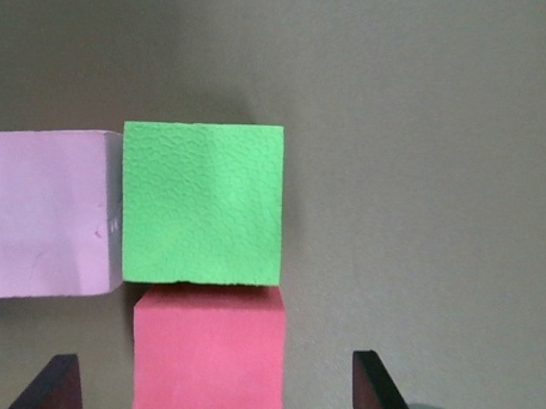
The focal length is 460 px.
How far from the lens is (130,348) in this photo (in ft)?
0.78

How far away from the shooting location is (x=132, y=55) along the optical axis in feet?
0.74

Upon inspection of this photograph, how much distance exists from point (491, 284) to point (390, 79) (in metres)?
0.12

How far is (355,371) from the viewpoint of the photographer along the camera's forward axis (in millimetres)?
145

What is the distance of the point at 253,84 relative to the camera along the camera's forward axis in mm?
233

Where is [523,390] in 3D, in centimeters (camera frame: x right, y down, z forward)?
(13.3, 9.8, 25.4)

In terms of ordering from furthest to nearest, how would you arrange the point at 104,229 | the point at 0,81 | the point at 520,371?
the point at 520,371 → the point at 0,81 → the point at 104,229

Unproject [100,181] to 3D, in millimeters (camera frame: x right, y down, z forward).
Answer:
(-66, -9, 172)

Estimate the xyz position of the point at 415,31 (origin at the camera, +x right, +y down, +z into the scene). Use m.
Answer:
(0.073, -0.089, 0.237)

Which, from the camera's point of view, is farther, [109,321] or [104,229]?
[109,321]

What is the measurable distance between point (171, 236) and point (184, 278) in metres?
0.02

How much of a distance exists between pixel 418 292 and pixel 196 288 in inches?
4.72

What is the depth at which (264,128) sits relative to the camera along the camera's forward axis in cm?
17.8

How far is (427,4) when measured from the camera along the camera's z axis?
23.7cm

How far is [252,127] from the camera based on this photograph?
17.7 cm

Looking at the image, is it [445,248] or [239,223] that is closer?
[239,223]

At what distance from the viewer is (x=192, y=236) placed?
6.93 inches

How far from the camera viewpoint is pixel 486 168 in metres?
0.24

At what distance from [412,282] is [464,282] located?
0.089 feet

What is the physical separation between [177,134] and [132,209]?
0.109 ft

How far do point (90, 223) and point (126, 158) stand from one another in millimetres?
28

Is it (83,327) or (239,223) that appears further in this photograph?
(83,327)

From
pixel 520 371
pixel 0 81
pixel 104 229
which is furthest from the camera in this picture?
pixel 520 371
